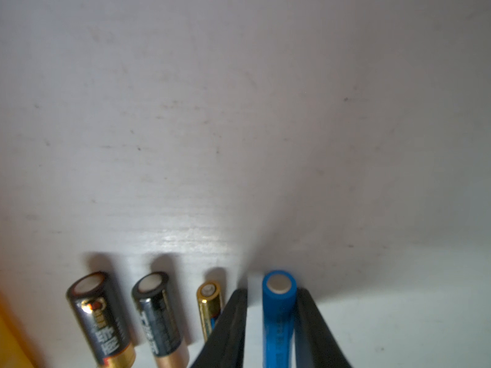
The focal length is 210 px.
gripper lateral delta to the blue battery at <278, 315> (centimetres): right 0.4
